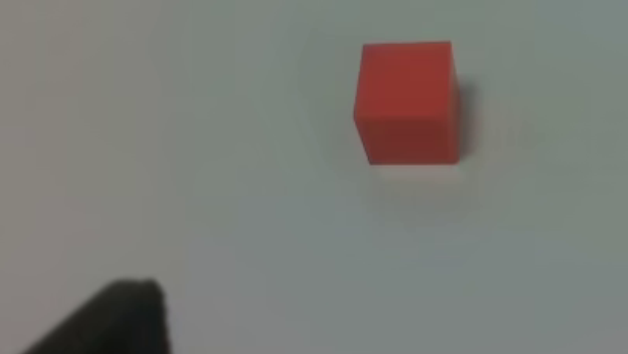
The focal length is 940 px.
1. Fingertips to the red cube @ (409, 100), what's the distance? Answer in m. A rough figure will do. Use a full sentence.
The red cube @ (409, 100) sits 0.28 m from the gripper's fingertips.
